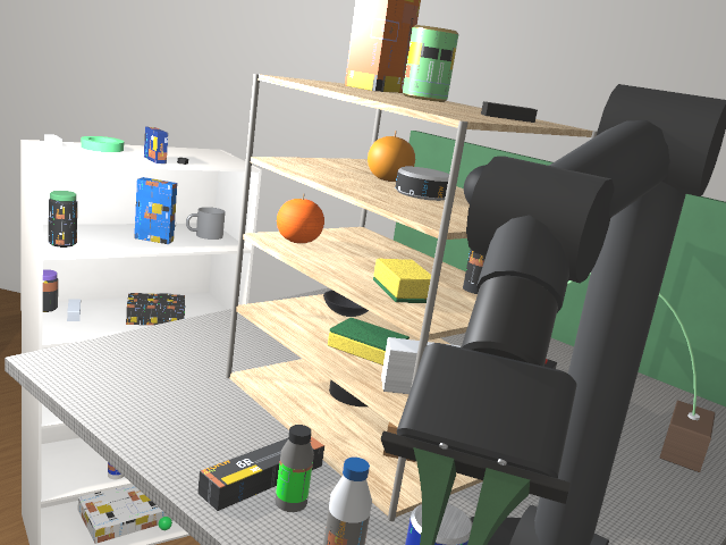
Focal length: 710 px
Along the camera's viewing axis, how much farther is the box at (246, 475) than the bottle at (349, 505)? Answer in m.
0.15 metres.
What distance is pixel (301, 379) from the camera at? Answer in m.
1.32 metres.
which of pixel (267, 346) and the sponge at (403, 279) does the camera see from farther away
Pixel (267, 346).
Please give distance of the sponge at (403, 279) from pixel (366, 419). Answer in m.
0.34 metres.
